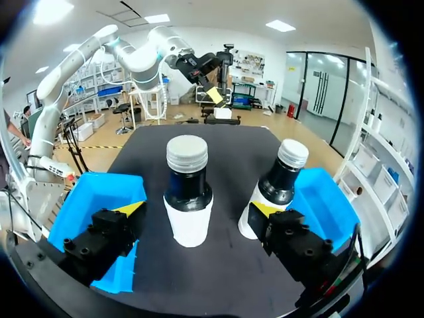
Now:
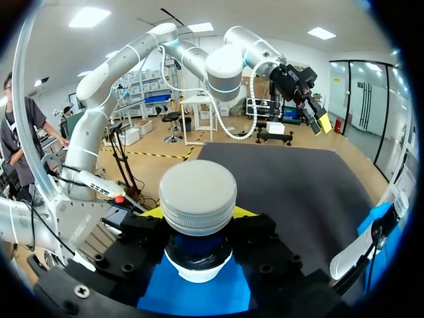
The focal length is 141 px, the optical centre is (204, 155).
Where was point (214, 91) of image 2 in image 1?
[137, 83]
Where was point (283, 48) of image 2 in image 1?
[238, 38]
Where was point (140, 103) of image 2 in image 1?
[93, 96]
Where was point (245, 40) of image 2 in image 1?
[163, 37]
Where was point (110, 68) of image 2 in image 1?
[61, 71]
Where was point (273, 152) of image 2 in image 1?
[195, 129]
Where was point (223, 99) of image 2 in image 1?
[145, 88]
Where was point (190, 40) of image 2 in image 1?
[146, 30]
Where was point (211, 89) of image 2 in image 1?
[134, 81]
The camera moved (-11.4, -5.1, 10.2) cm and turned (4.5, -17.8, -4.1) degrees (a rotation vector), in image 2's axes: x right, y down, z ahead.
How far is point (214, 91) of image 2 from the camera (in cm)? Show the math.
Same point in image 1: (137, 83)
Lens distortion: too large to triangulate
Estimated depth: about 38.4 cm
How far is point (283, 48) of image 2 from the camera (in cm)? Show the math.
Same point in image 1: (238, 38)
Lens distortion: too large to triangulate
Estimated depth: about 273.4 cm
